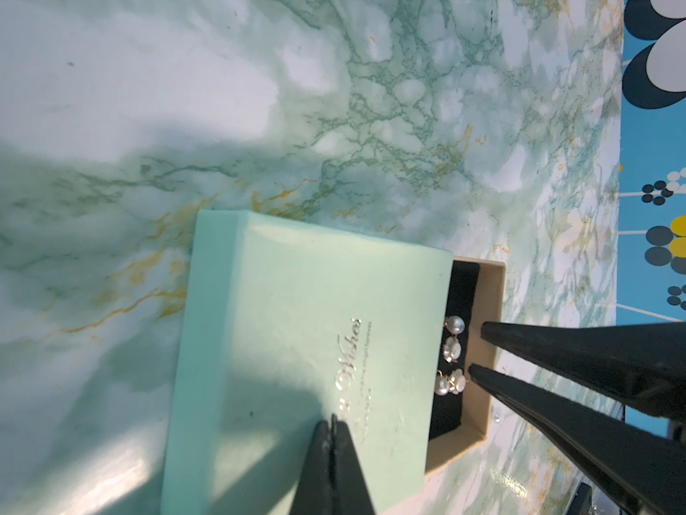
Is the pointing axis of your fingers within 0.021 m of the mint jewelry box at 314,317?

nope

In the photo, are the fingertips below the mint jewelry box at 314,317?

yep

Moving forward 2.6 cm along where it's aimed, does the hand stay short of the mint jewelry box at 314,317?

nope

